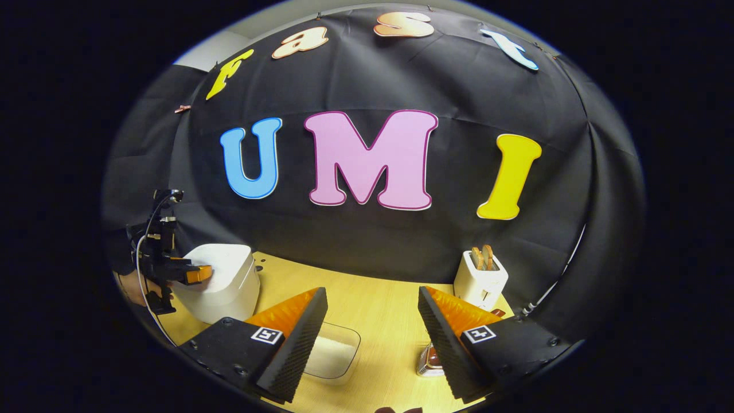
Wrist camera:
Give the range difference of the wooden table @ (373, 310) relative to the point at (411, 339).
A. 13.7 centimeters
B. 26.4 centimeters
A. 13.7 centimeters
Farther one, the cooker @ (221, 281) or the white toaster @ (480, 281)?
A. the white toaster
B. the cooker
A. the white toaster
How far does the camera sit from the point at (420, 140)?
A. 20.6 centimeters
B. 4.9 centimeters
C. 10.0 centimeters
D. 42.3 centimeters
D. 42.3 centimeters
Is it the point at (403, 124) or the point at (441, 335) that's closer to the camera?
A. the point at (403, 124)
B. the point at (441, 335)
B. the point at (441, 335)
